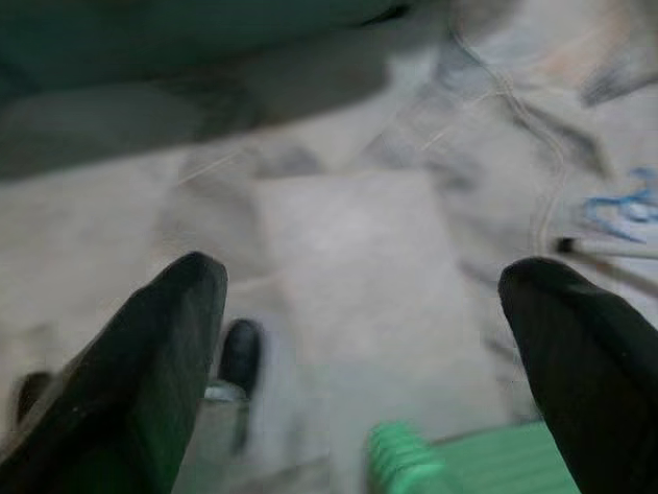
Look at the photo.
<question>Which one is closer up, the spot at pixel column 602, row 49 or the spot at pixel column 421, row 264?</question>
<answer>the spot at pixel column 421, row 264</answer>
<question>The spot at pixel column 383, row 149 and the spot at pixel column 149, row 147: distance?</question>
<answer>about 0.407m</answer>
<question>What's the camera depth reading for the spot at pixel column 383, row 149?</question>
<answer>about 0.736m</answer>
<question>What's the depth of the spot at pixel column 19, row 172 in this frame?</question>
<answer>about 0.790m</answer>
